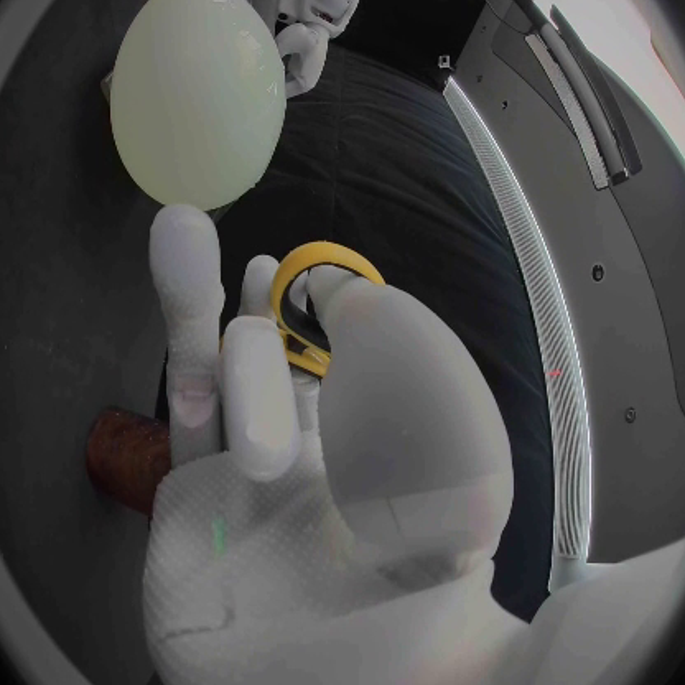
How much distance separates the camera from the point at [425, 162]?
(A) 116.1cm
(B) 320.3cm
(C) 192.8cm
(A)
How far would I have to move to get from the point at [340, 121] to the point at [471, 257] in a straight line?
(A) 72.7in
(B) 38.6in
(B)
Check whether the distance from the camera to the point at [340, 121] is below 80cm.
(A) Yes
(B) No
(B)
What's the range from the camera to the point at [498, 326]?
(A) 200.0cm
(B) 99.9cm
(B)
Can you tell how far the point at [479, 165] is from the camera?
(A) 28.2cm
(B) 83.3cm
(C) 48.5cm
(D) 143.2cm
(D)
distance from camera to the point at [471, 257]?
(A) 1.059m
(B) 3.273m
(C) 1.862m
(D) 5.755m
(A)
